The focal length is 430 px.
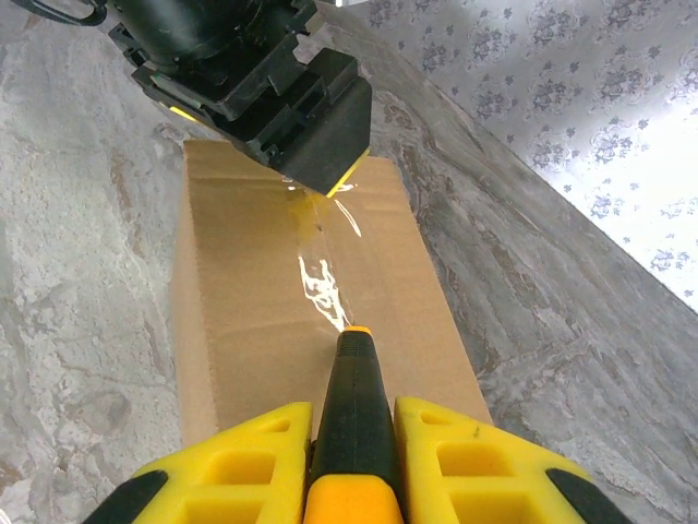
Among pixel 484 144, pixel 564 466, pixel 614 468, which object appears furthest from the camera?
pixel 484 144

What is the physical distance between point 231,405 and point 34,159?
33.7cm

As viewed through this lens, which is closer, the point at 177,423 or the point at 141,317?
the point at 177,423

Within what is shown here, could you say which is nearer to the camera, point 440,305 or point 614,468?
point 440,305

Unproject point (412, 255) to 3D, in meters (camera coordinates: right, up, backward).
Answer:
(0.035, 0.004, -0.242)

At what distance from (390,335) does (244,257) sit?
8.0cm

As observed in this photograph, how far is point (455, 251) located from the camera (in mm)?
507

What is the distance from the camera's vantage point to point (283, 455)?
0.221 feet

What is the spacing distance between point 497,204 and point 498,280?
0.420ft

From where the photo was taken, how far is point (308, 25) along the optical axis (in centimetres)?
17.2

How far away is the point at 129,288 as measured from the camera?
1.126ft

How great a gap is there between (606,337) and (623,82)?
12.85 inches

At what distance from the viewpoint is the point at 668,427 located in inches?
19.22

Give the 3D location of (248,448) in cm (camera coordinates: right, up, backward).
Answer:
(-1.7, -3.0, -6.9)

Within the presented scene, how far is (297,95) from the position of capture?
17.3cm

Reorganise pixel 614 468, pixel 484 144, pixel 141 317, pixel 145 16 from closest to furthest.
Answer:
pixel 145 16
pixel 141 317
pixel 614 468
pixel 484 144

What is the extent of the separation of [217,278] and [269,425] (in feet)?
0.39

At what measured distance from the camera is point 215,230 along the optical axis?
19.7 cm

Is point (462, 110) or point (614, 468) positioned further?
point (462, 110)

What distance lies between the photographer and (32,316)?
307 millimetres

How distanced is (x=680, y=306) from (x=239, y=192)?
2.268 ft

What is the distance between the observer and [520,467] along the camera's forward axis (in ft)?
0.20

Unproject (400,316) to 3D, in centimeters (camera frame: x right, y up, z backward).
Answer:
(2.6, -2.7, -21.8)
